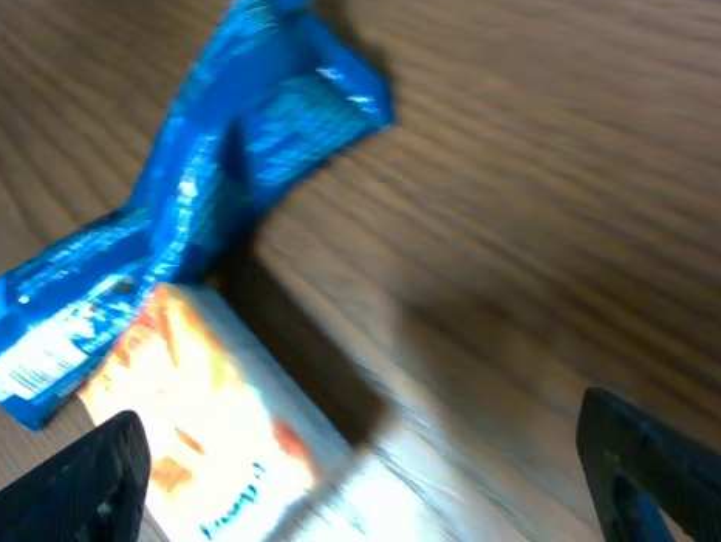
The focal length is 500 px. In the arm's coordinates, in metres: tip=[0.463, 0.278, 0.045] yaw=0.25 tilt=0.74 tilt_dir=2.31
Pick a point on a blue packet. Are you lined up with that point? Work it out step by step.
Blue packet: pixel (282, 98)
Where the gripper would land if lowered vertically: (419, 420)
Error right in the picture ≈ -0.031 m
Error up in the picture ≈ 0.090 m
Picture right, in the arm's axes = (cos(yaw), sin(yaw)) = (cos(0.25), sin(0.25)) = (0.969, 0.247)
Picture up, in the arm's axes = (-sin(yaw), cos(yaw)) = (-0.247, 0.969)
Move = error right × picture right + error up × picture up = -0.031 × (0.969, 0.247) + 0.090 × (-0.247, 0.969) = (-0.052, 0.080) m
Target = tip + move = (0.463, 0.278) + (-0.052, 0.080) = (0.411, 0.358) m
Length of the move = √((-0.052)² + 0.080²) = 0.095 m
Lined up (within 0.02 m)? 0.095 ≥ 0.02, so no
